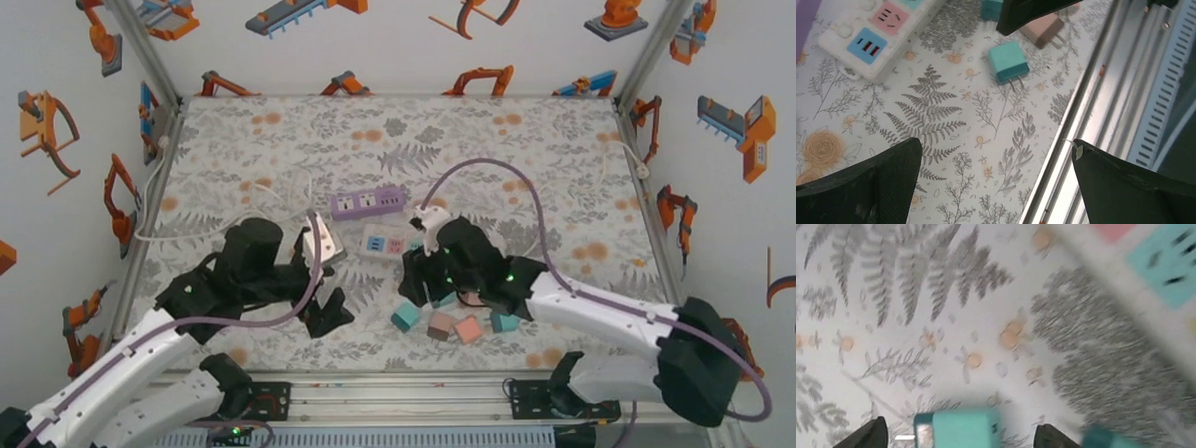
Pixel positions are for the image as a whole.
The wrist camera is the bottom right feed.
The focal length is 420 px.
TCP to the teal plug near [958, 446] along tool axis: 1.5 in.
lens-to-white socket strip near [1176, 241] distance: 7.4 in.
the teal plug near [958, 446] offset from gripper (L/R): Left by 0.1 in.
